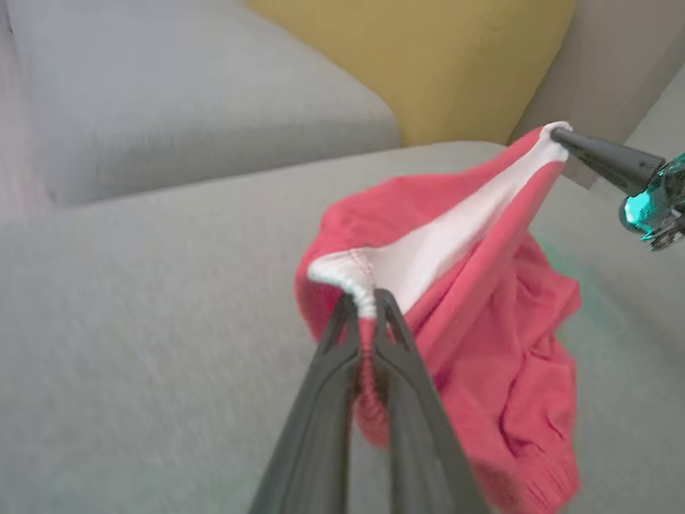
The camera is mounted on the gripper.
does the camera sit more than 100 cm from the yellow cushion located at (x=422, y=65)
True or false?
false
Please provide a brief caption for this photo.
Two grippers holding a red and white cloth
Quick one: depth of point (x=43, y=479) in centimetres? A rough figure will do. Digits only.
14
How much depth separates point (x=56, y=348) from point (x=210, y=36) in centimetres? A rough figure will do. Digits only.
53
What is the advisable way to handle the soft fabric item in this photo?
Grip it firmly by its edges and avoid pulling it too hard.
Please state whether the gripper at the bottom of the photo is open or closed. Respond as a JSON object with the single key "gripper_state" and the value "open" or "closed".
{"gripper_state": "closed"}
